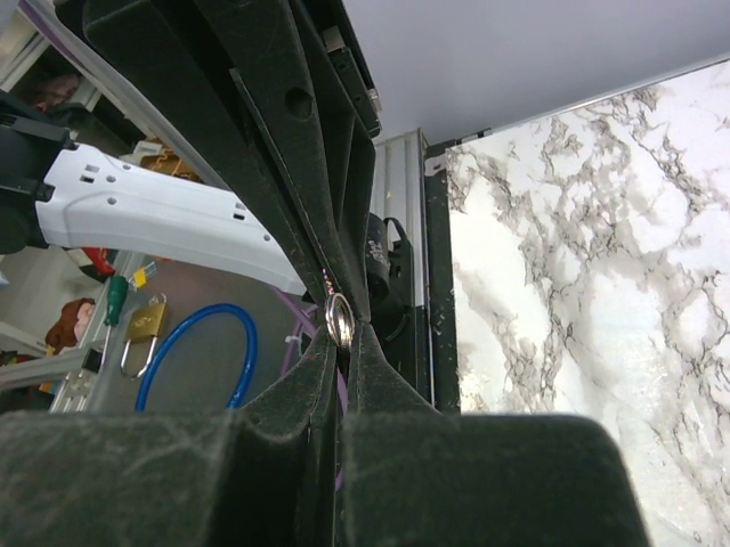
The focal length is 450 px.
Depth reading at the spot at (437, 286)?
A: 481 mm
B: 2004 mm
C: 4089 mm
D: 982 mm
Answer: A
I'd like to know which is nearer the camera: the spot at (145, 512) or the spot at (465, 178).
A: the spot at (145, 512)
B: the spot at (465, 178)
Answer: A
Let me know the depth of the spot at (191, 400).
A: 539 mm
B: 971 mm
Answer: A
